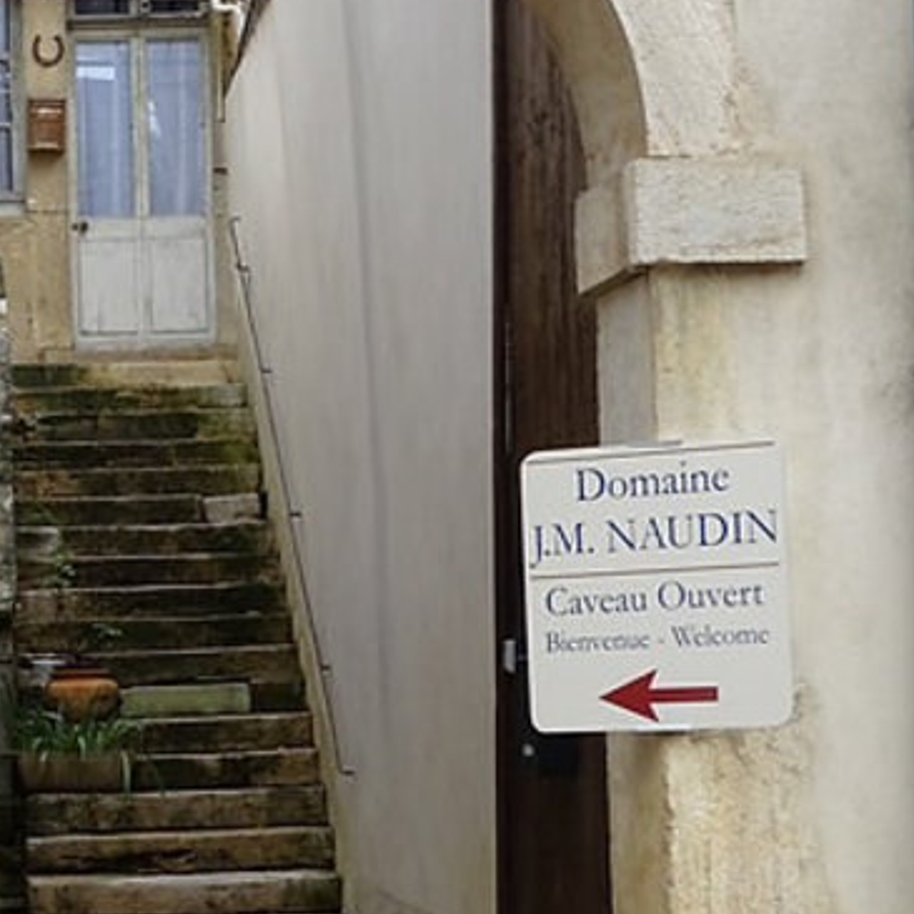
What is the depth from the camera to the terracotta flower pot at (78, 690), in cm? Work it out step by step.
Edges: (43, 693), (121, 693)
Real size across the line of sight ~ 33.0 cm
Size in the image = 121 - 43 = 78 px
Focal length ~ 2400 px
Depth = focal length * real size / size in the image = 2400 * 33.0 / 78 = 1015.4 cm
